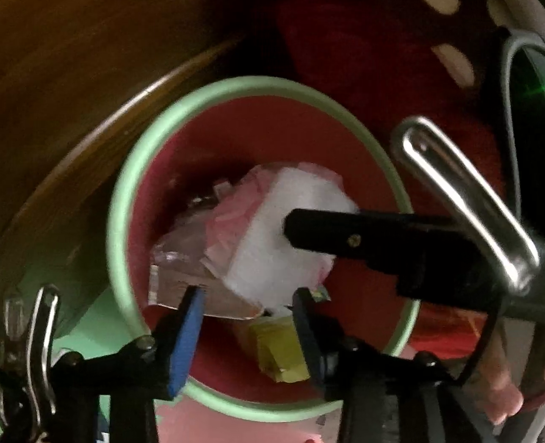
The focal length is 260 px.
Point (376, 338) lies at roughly 20.3 centimeters from the camera.
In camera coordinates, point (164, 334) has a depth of 8.3 centimeters.
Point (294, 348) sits 19.7 centimeters from the camera.
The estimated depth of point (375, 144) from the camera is 21.0 centimeters.
